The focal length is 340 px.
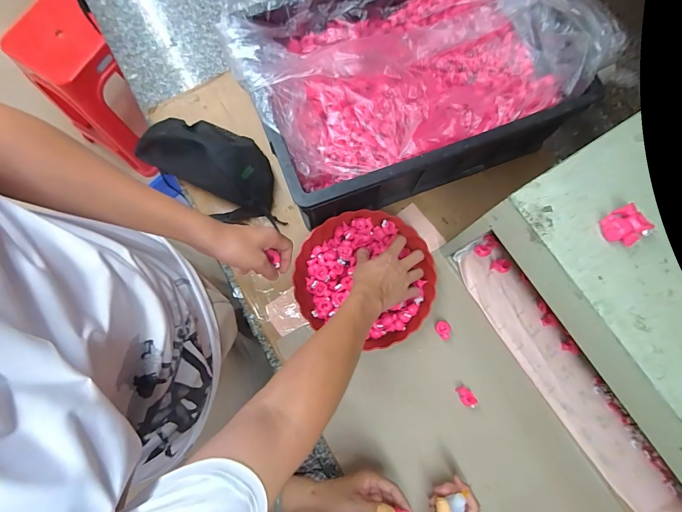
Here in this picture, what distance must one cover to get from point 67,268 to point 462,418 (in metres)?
0.59

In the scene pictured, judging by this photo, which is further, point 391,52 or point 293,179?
point 391,52

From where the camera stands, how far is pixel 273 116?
524mm

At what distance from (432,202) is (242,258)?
41.3cm

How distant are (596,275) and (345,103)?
1.497ft

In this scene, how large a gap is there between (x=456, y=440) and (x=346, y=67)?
0.65m

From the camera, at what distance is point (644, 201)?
0.38 metres

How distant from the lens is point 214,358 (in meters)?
0.47

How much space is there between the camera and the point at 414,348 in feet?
2.08

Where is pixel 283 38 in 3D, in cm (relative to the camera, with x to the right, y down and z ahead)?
(-9.6, -36.5, 57.6)

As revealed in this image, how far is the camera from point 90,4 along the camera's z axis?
0.77 metres

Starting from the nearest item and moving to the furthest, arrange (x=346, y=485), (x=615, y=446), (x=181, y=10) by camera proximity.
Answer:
(x=346, y=485), (x=615, y=446), (x=181, y=10)

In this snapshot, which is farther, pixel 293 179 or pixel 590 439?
pixel 590 439

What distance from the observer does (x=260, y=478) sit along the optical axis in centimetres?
26.1

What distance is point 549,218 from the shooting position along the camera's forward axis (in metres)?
0.38

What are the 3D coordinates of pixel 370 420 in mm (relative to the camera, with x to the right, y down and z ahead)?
(53, 291, 608)

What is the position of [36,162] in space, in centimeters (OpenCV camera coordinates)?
(-26.1, -8.0, 29.4)

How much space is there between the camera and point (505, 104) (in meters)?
0.58

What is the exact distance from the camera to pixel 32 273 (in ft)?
0.78

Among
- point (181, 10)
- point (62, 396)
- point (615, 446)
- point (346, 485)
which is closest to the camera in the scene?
point (62, 396)

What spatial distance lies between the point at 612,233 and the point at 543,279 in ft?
0.27

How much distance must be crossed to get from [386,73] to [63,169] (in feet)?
1.53

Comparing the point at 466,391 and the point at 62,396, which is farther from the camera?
the point at 466,391
